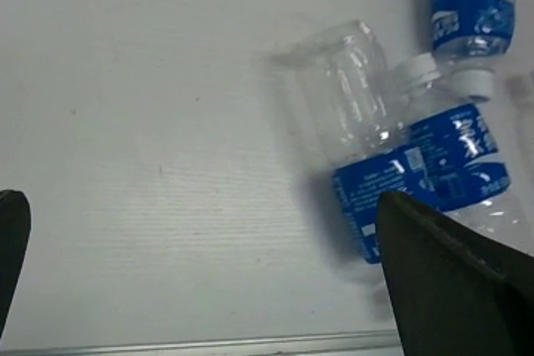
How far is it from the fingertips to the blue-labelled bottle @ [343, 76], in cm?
About 31.6 centimeters.
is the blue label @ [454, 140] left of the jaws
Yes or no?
No.
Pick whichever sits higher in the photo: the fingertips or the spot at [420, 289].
The fingertips.
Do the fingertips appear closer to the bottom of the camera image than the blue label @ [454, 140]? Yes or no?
Yes.
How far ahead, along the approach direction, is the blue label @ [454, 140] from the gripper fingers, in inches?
About 6.8 inches.
